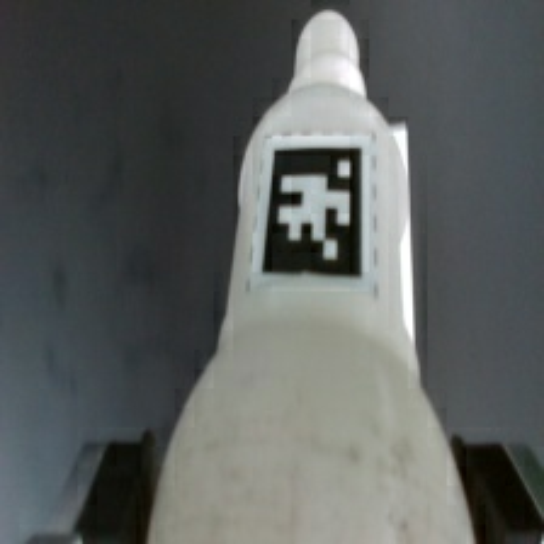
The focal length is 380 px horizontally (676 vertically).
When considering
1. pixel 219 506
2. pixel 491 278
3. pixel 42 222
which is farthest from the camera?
pixel 491 278

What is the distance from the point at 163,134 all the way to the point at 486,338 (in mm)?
208

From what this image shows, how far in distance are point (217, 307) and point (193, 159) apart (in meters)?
0.048

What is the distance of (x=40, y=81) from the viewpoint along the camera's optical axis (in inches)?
7.69

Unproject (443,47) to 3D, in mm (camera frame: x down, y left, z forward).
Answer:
(-71, -96, 222)

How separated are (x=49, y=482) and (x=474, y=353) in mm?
256

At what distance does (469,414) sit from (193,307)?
179 millimetres

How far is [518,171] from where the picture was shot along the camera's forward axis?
23.6 centimetres

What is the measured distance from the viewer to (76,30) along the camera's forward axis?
7.69 inches

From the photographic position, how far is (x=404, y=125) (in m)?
0.222

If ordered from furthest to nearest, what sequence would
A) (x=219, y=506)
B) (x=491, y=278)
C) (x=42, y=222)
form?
(x=491, y=278) → (x=42, y=222) → (x=219, y=506)

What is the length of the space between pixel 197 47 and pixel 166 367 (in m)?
0.101

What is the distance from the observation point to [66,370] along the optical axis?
0.210 metres

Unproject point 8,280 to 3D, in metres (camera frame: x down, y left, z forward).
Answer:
(0.004, 0.141, 0.202)

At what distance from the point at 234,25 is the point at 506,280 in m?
0.187

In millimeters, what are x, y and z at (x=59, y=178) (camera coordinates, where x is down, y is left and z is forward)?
(-26, 113, 201)

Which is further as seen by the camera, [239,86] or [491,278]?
[491,278]

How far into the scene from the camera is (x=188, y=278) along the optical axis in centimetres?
21.4

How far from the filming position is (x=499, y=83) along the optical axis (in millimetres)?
229

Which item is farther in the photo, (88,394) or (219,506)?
(88,394)

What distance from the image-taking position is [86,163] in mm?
202

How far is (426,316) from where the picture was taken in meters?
0.236
